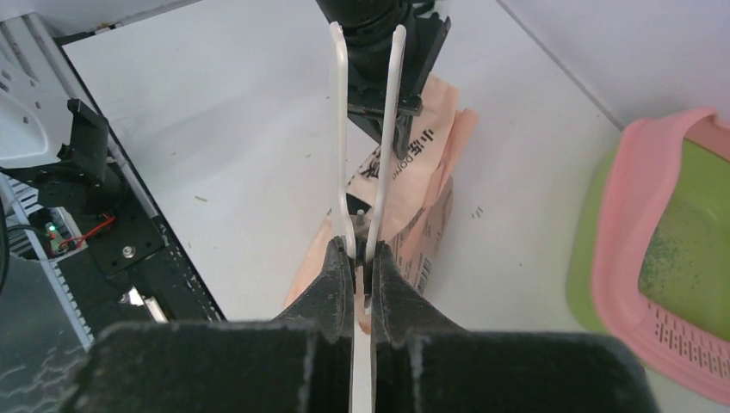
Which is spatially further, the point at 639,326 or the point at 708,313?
the point at 708,313

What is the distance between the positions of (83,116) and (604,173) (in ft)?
2.16

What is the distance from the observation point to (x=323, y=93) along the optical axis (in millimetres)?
574

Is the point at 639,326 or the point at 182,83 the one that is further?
the point at 182,83

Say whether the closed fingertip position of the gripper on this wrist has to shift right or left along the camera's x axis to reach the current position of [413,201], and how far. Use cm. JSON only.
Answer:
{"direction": "right", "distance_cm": 4.6}

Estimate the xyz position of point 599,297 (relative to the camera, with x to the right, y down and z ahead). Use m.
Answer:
(0.272, 0.106, 0.432)

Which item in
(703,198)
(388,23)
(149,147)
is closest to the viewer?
(388,23)

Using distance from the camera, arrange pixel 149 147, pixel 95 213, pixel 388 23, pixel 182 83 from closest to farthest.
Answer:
pixel 388 23, pixel 95 213, pixel 149 147, pixel 182 83

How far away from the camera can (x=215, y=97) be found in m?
0.54

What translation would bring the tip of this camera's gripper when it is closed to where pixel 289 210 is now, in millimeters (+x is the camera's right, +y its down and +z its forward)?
(-103, -12, 347)

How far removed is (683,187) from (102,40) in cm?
94.0

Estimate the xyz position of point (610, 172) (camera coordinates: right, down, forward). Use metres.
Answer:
(0.338, -0.048, 0.513)

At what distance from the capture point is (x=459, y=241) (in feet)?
1.72

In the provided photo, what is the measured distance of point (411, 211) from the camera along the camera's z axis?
1.200ft

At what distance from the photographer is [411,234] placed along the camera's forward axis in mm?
369

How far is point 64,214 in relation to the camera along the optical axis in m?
0.44

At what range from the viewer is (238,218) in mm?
480

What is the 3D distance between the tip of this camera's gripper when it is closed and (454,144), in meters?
0.28

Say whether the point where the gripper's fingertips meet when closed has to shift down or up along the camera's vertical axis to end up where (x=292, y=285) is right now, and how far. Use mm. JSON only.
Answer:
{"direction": "down", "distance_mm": 77}

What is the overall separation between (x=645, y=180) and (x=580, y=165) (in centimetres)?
15.8

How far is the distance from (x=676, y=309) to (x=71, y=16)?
3.287ft

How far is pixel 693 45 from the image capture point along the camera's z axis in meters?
0.54

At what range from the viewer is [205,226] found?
1.538 feet

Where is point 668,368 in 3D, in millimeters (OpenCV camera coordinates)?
(338, 183, 414)

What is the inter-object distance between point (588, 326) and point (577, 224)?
16.0 centimetres
